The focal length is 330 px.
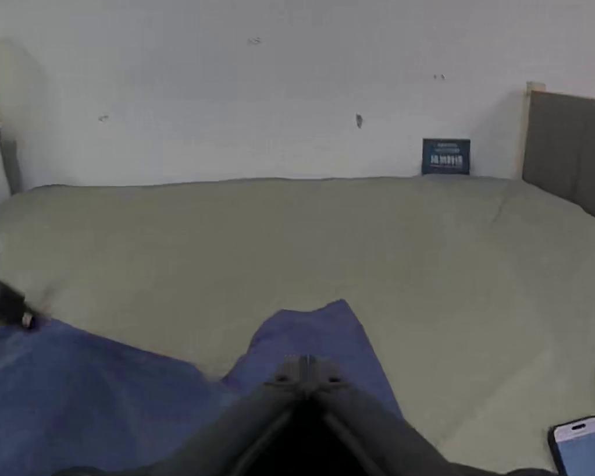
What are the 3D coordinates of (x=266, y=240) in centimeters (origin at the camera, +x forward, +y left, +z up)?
(66.2, 6.3, -0.4)

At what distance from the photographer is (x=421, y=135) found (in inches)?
40.58

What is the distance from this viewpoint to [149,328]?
1.388 ft

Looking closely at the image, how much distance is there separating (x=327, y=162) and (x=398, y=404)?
91.0cm

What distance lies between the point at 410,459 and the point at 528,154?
44.82 inches

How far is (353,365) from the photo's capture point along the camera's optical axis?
1.152 ft

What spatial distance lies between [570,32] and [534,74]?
262mm

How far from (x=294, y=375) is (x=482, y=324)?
1.248 ft

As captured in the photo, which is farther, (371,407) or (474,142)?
(474,142)

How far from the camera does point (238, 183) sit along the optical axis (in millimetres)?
1082

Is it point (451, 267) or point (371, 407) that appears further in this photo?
point (451, 267)

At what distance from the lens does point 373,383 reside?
32.7 centimetres

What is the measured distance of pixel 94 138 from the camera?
1142 millimetres

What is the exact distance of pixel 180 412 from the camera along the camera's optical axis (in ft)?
0.993

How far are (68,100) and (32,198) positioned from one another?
0.428 m

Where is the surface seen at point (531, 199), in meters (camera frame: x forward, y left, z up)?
(0.719, -0.611, 0.091)

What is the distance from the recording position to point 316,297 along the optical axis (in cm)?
47.7

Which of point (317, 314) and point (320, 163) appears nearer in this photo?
point (317, 314)

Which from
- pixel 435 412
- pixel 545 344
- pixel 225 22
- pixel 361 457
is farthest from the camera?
pixel 225 22

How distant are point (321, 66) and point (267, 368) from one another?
3.075ft

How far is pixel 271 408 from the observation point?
8.1cm

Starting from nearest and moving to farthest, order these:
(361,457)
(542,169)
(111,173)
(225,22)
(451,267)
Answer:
(361,457) → (451,267) → (542,169) → (225,22) → (111,173)

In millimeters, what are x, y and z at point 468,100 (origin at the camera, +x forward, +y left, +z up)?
(958, -580, 459)
